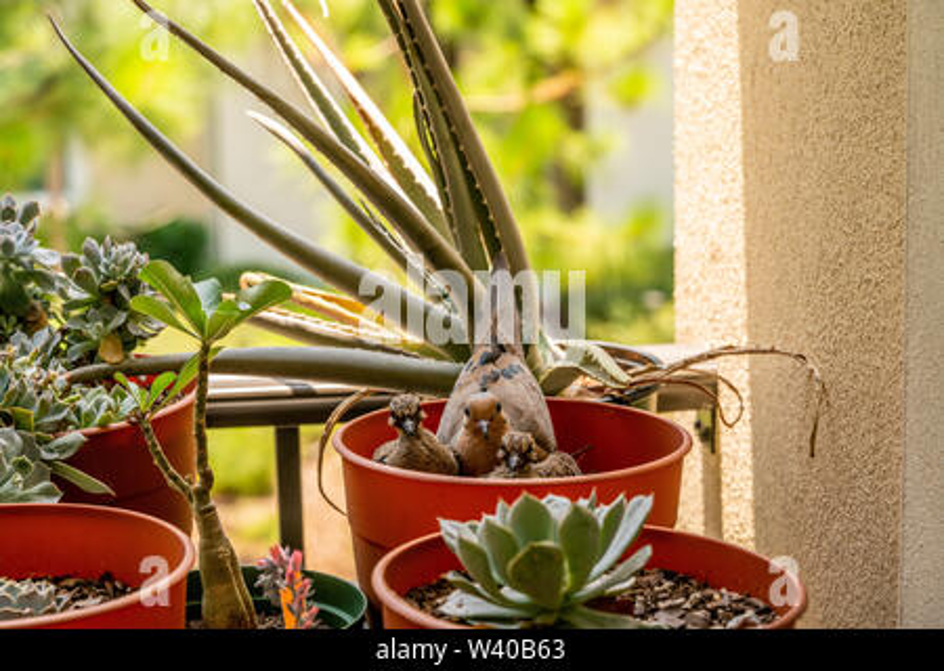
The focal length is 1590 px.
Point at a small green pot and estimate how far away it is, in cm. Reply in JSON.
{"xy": [326, 598], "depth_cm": 127.9}
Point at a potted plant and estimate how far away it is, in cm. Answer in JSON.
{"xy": [580, 575], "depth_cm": 97.8}
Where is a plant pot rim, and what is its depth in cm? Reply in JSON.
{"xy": [435, 621], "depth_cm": 98.2}
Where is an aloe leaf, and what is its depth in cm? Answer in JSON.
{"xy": [269, 227], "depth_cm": 131.8}
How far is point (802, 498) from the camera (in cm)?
150.1
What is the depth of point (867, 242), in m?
1.323
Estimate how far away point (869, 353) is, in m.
1.327
